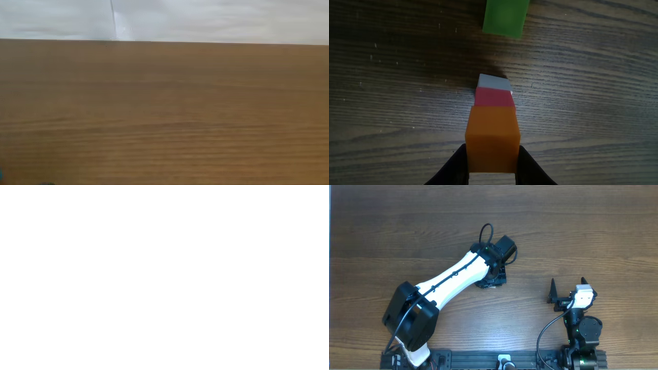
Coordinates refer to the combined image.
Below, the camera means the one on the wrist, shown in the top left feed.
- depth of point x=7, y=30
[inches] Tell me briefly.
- Point x=7, y=30 has a depth from the camera of 27.9 inches.
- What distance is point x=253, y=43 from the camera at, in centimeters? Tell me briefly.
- The distance from the camera to point x=253, y=43 is 61.4 centimeters.
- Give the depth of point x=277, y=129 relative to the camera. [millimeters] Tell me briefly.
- Seen from the camera, point x=277, y=129 lies at a depth of 387 millimeters.
